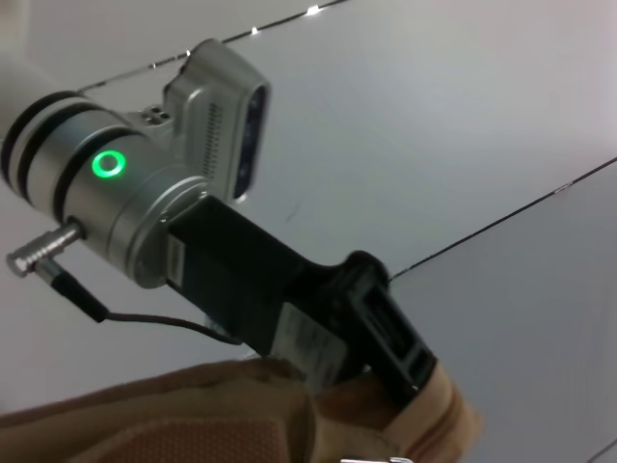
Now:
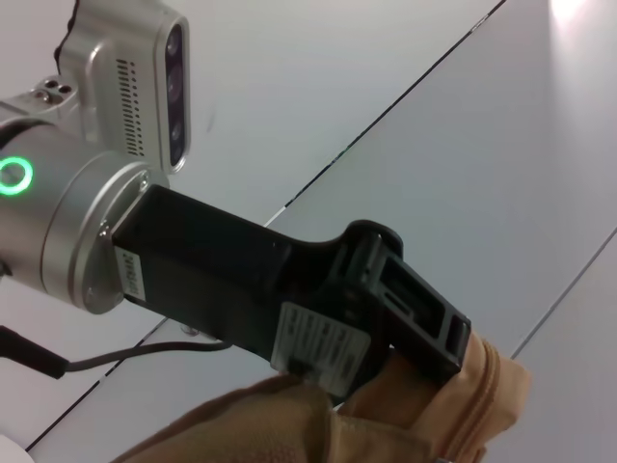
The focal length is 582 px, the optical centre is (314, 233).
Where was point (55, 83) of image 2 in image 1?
[159, 110]
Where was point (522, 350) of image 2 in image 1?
out of view
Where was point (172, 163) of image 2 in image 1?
[234, 195]
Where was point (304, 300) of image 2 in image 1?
moved
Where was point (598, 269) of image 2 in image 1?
out of view
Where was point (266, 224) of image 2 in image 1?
hidden
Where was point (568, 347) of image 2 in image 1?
out of view
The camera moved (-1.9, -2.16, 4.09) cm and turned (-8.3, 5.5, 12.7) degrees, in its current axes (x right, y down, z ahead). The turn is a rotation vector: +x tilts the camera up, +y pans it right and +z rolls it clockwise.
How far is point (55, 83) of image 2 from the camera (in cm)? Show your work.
Same point in image 1: (159, 110)
Lens distortion: small
With the camera's turn undone = (159, 110) rotated by (8.3, -5.5, -12.7) degrees = (55, 60)
Disparity in y = 60 - 83 = -23 px
Pixels from centre = 60 - 233 = -173 px
Depth = (focal length × move down - pixels from centre × move ahead) / disparity = (582 × (-2.16) - (-173) × 4.09) / (-23) = (-1257.12 - (-707.57)) / (-23) = -549.55 / (-23) = 23.9 cm
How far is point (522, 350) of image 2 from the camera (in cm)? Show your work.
Same point in image 1: out of view, so can't triangulate
Depth by eye ≈ 55.5 cm
